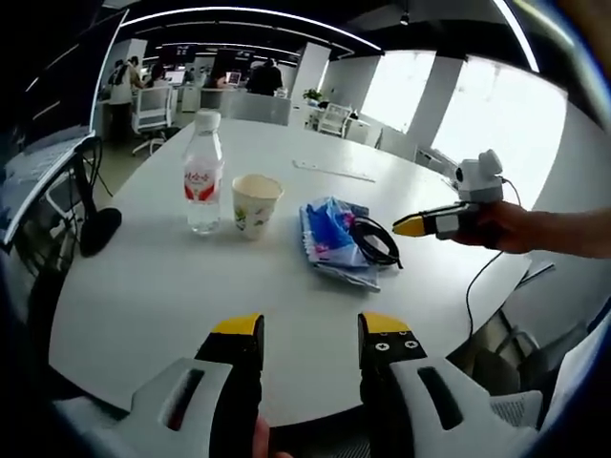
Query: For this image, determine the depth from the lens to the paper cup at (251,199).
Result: 25.0 cm
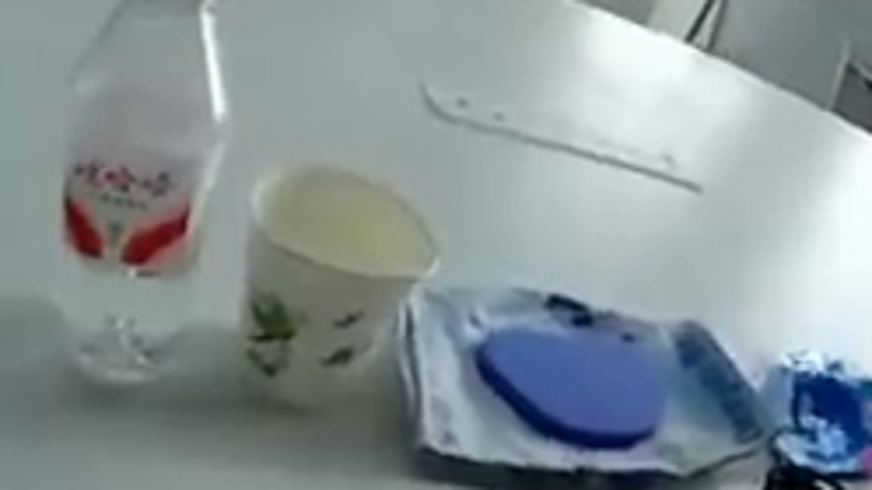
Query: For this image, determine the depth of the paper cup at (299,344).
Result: 27.8 cm
